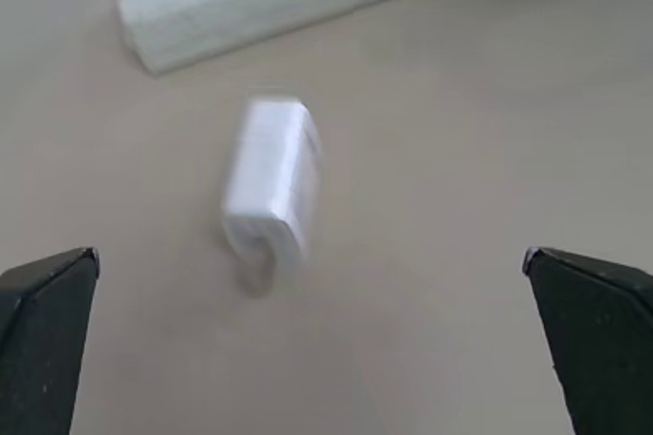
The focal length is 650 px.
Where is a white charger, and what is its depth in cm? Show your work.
Location: (271, 187)
Edge pixels: (258, 263), (288, 99)
Apparent span = sqrt((288 - 258)**2 + (263 - 99)**2) = 167 px
Actual span ~ 5.4 cm
Depth = focal length * actual span / apparent span = 650 * 5.4 / 167 = 21.0 cm
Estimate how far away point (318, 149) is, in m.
0.228
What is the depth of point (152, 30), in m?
0.261
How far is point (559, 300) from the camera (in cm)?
9.4
